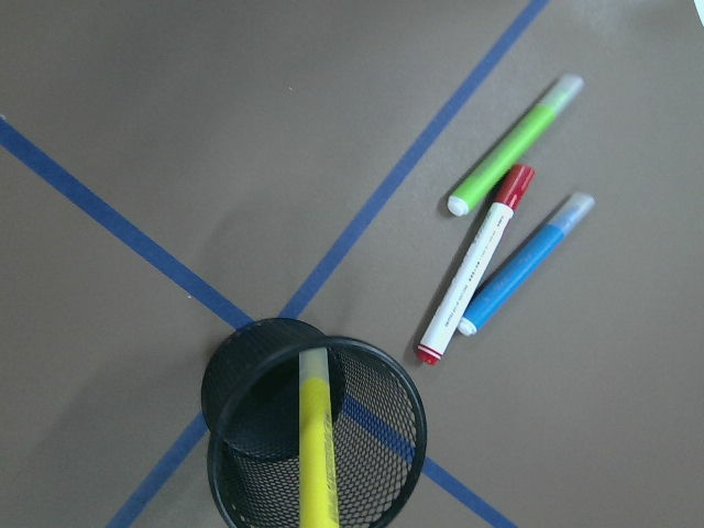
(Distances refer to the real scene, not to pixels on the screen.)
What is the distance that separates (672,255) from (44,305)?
0.351 metres

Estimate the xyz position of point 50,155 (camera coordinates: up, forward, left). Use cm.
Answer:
(5.4, 24.6, 14.6)

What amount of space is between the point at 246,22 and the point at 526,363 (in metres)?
0.242

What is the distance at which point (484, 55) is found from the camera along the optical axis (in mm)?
303

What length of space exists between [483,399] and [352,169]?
0.475 ft

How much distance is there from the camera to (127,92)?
0.257m

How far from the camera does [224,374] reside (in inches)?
9.13

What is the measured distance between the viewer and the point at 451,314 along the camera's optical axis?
0.896ft

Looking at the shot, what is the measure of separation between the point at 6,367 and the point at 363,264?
0.176 m

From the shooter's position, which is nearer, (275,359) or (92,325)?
(275,359)

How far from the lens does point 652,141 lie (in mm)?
321

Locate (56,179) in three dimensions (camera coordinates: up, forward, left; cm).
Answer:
(4.2, 24.6, 14.2)

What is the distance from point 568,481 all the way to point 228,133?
0.266m

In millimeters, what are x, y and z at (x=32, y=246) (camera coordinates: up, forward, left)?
(9, 240, 151)

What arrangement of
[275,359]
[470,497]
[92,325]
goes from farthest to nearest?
[470,497] → [92,325] → [275,359]

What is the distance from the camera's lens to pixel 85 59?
10.02 inches

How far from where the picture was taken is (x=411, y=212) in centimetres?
28.3

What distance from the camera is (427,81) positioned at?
294mm

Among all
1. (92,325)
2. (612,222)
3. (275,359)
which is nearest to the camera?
(275,359)

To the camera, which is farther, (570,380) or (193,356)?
(570,380)

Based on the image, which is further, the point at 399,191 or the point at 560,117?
the point at 560,117

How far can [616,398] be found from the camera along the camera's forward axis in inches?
11.69

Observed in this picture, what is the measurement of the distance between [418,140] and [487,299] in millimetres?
97
